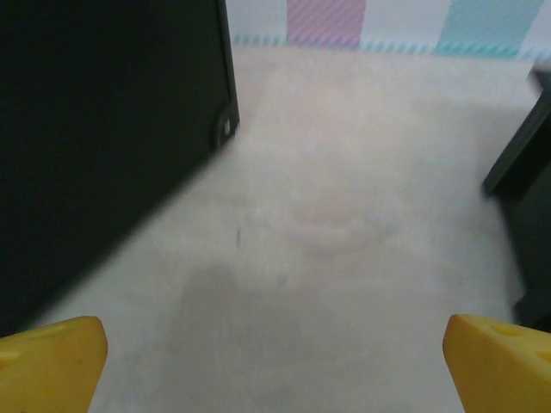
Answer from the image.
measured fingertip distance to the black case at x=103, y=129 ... 129 mm
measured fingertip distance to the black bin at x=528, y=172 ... 199 mm
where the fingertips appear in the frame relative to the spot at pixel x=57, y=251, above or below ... below
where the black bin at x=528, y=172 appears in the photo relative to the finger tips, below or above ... above
